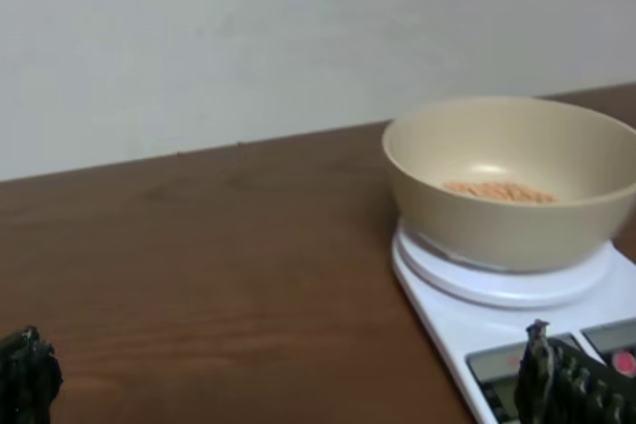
Gripper needs to go left or right to reach the bowl at <542, 144>? Format: JSON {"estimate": "right"}
What distance is the bowl at <542, 144> from the camera at in centimeters? Format: JSON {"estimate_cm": 38.2}
What's the remaining forward stroke to the small white rectangular kitchen scale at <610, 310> in centimeters? Format: JSON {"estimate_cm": 16.4}
gripper to the small white rectangular kitchen scale: go left or go right? Format: JSON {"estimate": "right"}
